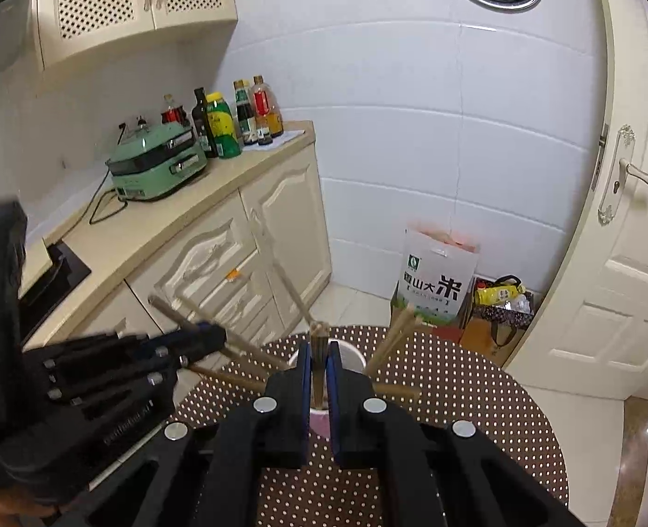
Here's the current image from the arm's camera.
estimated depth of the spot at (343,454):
6 cm
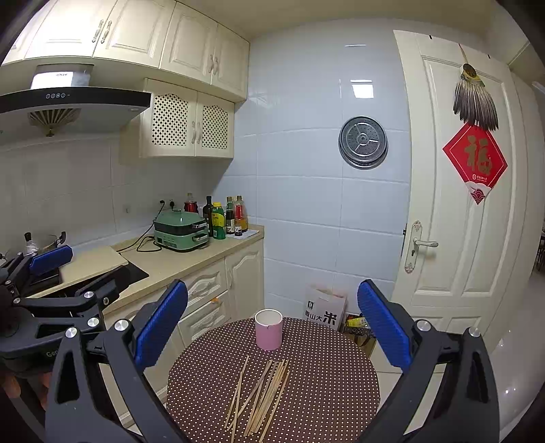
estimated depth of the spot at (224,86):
112 cm
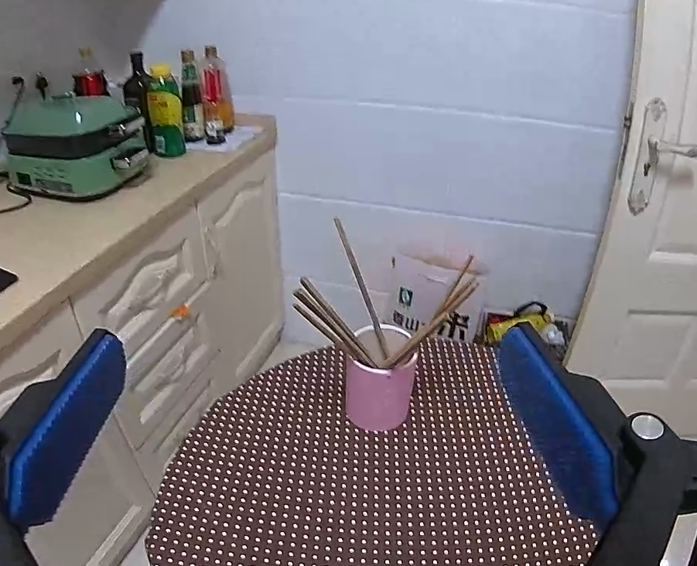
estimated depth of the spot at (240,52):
120 cm
